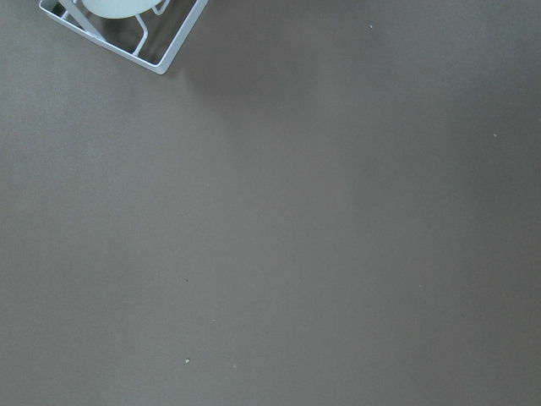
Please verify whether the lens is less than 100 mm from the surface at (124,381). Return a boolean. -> False
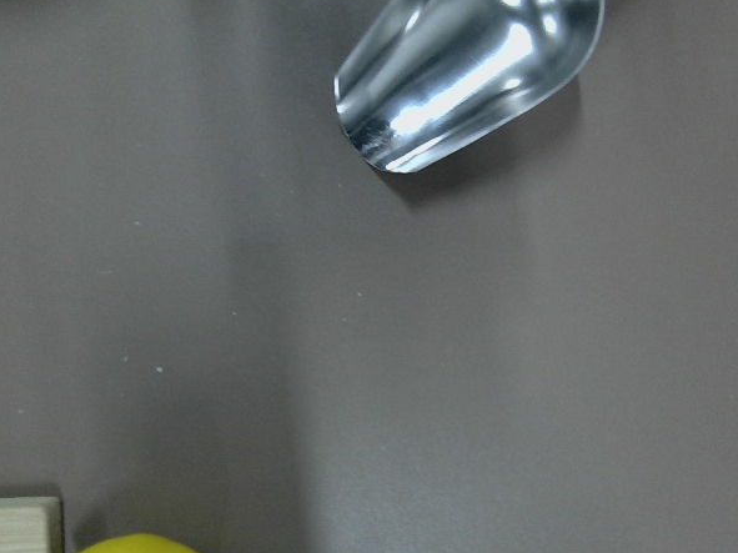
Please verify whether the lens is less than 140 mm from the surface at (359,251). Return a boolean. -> False
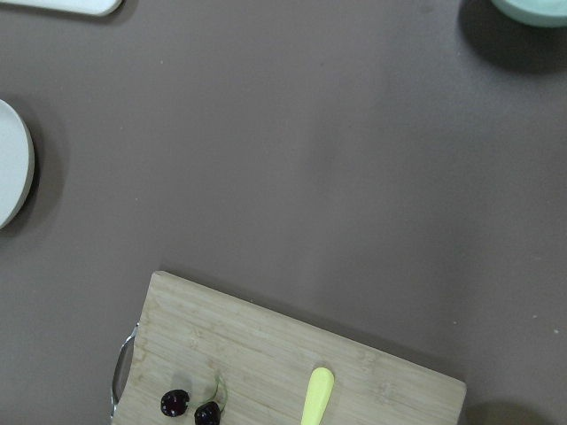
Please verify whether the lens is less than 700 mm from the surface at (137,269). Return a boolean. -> True
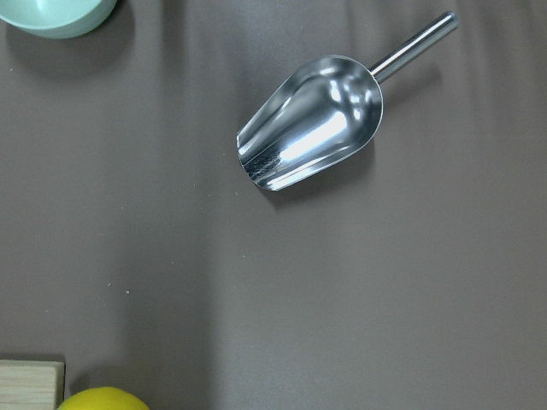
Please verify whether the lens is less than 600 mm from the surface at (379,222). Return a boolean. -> True
